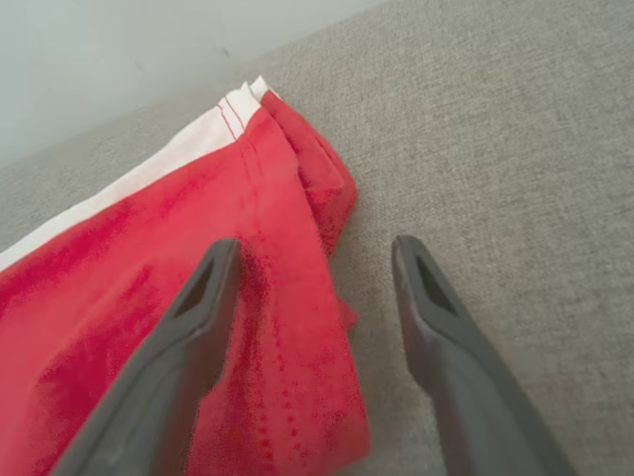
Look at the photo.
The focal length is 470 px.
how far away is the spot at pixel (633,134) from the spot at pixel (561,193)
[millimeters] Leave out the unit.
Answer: 23
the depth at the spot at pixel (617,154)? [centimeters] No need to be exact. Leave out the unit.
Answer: 10
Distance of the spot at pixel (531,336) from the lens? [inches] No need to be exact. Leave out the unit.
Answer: 3
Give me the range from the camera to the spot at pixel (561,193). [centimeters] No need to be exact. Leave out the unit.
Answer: 10
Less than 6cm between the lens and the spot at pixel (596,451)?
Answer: Nope
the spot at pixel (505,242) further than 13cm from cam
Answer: Nope
